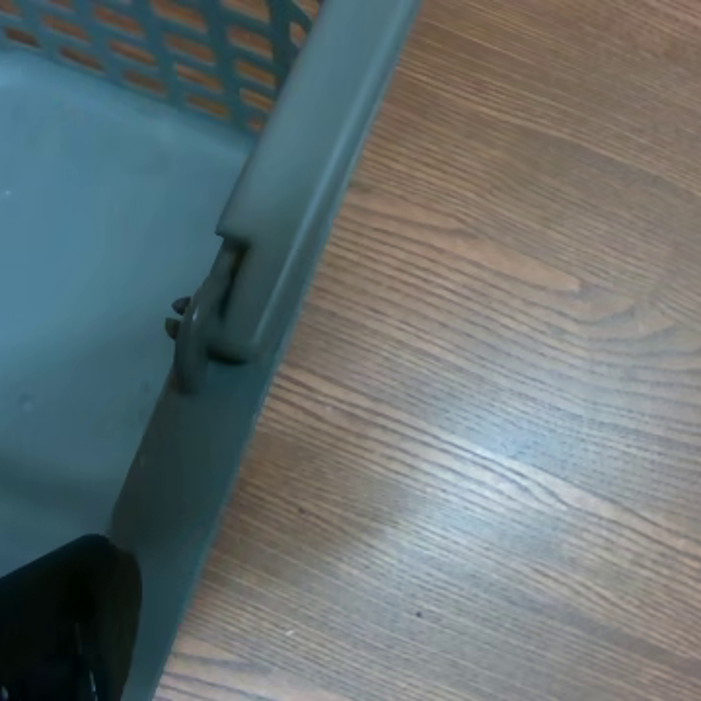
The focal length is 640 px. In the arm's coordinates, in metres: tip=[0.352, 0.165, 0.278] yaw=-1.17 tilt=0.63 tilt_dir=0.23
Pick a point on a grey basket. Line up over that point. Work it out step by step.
Grey basket: pixel (47, 135)
Going straight down, the gripper lands at: (365, 485)
Offset right in the picture ≈ -0.197 m
Offset up in the picture ≈ 0.205 m
Picture right, in the arm's axes = (cos(yaw), sin(yaw)) = (cos(-1.17), sin(-1.17)) = (0.390, -0.921)
Picture up, in the arm's axes = (-sin(yaw), cos(yaw)) = (0.921, 0.390)
Move = offset right × picture right + offset up × picture up = -0.197 × (0.390, -0.921) + 0.205 × (0.921, 0.390) = (0.112, 0.261) m
Goal = tip + move = (0.352, 0.165) + (0.112, 0.261) = (0.464, 0.426) m
Length of the move = √(0.112² + 0.261²) = 0.284 m
Already lined up (within 0.02 m)? 0.284 ≥ 0.02, so no
